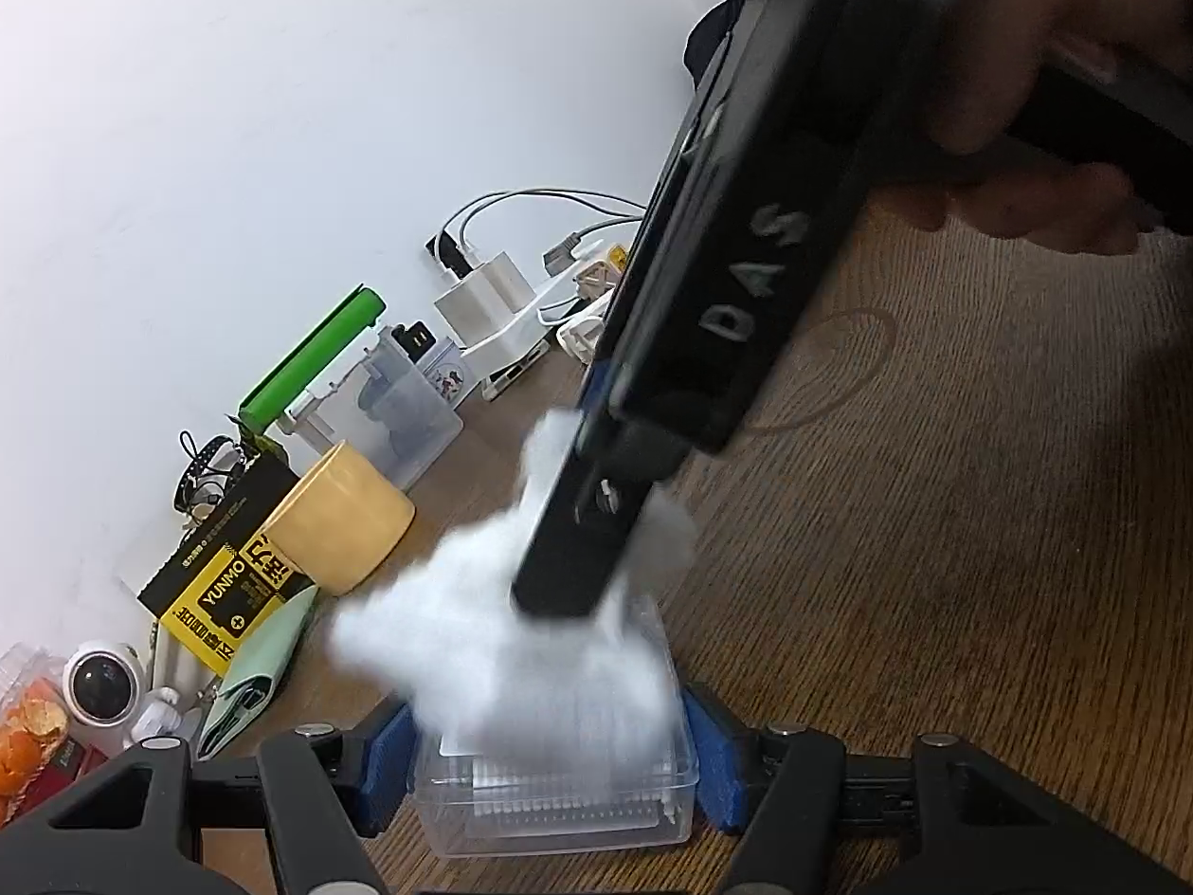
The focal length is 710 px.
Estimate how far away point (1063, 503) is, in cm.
12.8
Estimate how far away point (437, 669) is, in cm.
14.3
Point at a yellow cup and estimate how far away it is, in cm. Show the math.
Pixel: (342, 518)
Opposite edges: (299, 568), (381, 474)
Span in pixels = sqrt((381 - 299)**2 + (568 - 474)**2) = 125 px
Real span ~ 9.2 cm
Depth = focal length * real span / span in pixels = 710 * 9.2 / 125 = 52.3 cm
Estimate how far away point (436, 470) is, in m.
0.58
